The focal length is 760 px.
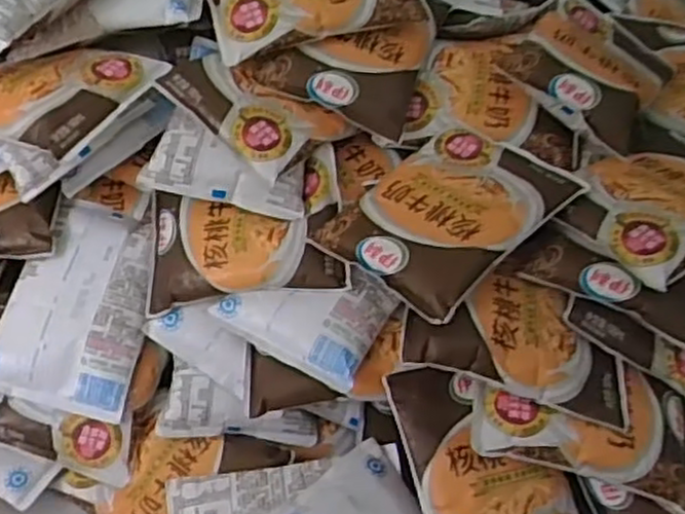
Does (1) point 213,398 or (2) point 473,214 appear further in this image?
(1) point 213,398

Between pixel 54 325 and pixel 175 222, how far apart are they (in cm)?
9.7

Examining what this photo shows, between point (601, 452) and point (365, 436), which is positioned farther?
point (365, 436)

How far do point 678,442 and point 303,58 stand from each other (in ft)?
1.025

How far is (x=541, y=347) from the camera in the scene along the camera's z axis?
40.5 centimetres

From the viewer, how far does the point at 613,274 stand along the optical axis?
0.421m

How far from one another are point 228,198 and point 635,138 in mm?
275

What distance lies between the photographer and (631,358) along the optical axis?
1.397 feet

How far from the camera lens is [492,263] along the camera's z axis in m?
0.409

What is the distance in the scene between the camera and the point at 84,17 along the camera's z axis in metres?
0.490

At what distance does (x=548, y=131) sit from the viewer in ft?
1.625

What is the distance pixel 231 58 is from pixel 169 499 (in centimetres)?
26.1

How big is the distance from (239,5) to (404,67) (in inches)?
4.24

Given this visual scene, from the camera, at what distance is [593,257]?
426 mm

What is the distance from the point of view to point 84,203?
1.681 feet

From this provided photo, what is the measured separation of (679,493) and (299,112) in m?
0.303

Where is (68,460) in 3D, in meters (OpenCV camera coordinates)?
(-0.166, 0.123, 0.466)

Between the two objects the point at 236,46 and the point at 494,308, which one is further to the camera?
the point at 236,46

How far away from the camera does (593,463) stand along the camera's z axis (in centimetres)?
40.4

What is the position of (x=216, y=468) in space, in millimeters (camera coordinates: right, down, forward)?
(-74, 124, 451)

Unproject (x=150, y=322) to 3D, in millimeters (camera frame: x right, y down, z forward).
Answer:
(-117, 40, 466)
